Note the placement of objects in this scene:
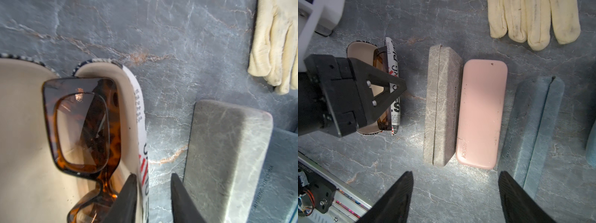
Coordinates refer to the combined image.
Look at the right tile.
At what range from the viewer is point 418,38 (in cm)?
24.2

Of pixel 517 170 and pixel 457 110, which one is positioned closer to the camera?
pixel 517 170

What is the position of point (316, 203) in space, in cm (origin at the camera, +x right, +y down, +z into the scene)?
(-31.6, 20.8, 32.9)

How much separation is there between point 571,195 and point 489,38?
0.943 ft

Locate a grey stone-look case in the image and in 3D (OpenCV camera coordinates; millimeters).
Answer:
(441,106), at (-7, -7, 174)

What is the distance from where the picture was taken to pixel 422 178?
10.39 inches

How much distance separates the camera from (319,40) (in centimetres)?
29.5

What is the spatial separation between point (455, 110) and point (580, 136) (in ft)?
0.684

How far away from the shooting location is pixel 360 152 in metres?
0.295

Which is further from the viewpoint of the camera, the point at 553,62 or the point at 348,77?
the point at 553,62

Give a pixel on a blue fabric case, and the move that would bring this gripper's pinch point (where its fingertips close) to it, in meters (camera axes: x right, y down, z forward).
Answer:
(534,125), offset (0.103, -0.032, 0.054)

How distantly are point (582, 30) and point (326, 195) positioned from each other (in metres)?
0.601

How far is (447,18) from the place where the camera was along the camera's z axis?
227 millimetres

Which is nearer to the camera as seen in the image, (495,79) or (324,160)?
(495,79)

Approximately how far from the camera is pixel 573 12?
0.173 meters

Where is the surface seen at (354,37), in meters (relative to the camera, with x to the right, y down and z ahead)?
(-0.194, -0.147, 0.274)

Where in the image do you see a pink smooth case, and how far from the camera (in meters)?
(480, 112), 0.197 meters

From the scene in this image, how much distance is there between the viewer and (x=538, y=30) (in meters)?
0.185

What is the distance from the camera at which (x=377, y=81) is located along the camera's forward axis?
0.552ft
